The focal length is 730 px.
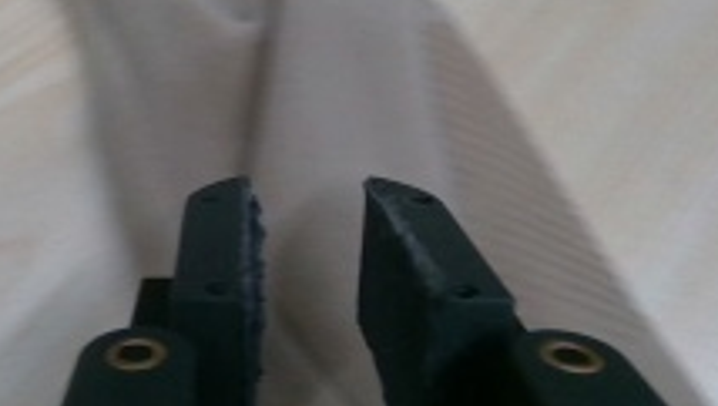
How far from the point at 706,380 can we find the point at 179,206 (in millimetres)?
108

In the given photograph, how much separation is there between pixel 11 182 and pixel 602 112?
0.429 ft

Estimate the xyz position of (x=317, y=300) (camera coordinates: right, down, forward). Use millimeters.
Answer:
(-8, 17, 126)

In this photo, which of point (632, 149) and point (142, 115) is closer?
point (142, 115)

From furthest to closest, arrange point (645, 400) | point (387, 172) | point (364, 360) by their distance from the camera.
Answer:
point (387, 172) > point (364, 360) > point (645, 400)

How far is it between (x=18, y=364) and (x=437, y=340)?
0.282ft

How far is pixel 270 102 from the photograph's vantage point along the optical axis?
0.15 metres

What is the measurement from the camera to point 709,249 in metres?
0.17

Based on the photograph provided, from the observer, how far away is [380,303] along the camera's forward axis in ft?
0.31

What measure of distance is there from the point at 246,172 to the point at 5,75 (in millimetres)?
58

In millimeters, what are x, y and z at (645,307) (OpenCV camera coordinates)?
(57, 21, 157)

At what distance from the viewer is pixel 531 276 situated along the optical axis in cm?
14.5

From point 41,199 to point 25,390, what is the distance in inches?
1.49

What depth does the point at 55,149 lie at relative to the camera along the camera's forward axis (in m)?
0.14

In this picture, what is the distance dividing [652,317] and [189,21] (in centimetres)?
11.5

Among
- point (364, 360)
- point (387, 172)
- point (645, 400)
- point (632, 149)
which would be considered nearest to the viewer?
point (645, 400)

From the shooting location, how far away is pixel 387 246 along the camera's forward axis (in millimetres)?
93

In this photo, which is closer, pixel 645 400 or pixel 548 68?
pixel 645 400

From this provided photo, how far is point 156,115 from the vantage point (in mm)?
149

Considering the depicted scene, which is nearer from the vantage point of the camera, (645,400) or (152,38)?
(645,400)

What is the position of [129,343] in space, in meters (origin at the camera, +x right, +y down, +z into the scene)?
(-0.023, 0.014, 0.069)

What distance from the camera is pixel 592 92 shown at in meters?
0.18

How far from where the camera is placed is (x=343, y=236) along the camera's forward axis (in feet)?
0.43
